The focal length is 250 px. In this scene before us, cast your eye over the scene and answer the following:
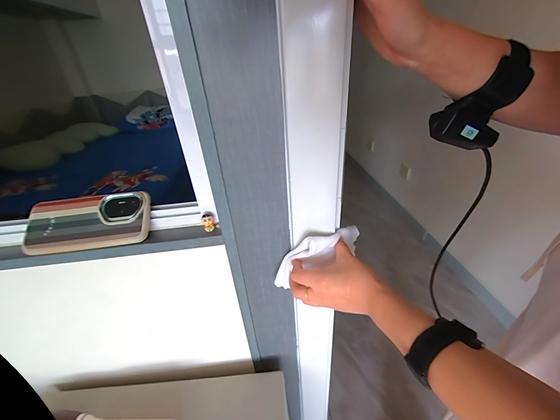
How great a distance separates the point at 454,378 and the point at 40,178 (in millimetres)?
1482

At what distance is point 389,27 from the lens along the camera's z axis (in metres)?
0.221

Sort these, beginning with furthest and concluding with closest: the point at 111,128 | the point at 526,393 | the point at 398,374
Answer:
the point at 111,128
the point at 398,374
the point at 526,393

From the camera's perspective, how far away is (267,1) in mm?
230

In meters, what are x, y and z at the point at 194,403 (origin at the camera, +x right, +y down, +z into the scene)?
(-0.149, 0.336, 0.440)

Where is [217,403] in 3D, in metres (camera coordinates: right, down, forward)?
(-0.110, 0.340, 0.443)

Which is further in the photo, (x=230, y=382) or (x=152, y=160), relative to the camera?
(x=152, y=160)

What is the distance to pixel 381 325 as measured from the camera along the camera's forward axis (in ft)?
0.871

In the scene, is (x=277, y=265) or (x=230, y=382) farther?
(x=230, y=382)

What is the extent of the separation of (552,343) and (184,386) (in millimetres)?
532

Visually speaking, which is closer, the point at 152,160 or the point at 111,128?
the point at 152,160

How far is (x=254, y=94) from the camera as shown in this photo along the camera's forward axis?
0.272m

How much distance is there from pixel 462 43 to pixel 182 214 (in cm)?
37.8

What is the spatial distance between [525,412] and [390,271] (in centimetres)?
116.0

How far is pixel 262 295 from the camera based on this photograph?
429 millimetres

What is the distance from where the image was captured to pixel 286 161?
313mm

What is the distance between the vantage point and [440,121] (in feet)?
0.892

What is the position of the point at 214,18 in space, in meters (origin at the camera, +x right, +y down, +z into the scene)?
(-0.061, -0.177, 0.234)

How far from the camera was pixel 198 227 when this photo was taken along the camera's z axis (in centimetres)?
38.0

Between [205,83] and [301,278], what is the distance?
10.13 inches

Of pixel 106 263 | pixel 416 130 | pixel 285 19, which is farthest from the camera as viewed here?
pixel 416 130

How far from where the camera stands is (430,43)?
226mm

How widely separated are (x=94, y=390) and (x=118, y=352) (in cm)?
9.7
